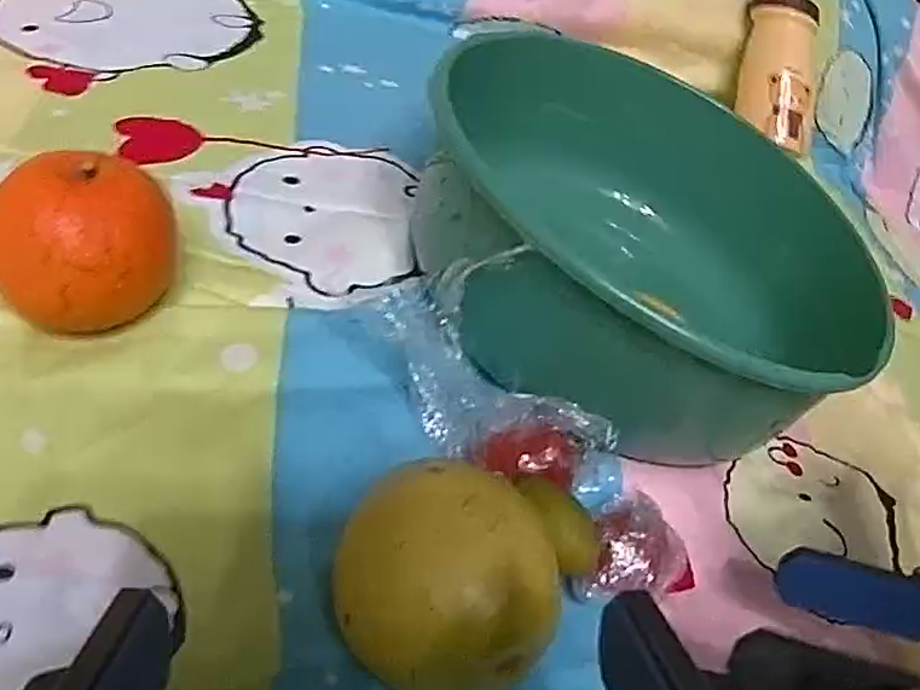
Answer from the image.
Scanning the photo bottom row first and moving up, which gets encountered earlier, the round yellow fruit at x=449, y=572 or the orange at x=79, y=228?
the round yellow fruit
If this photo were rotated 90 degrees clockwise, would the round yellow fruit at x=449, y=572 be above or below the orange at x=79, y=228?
below
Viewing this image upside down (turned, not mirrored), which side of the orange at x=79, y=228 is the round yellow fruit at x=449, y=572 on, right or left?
left
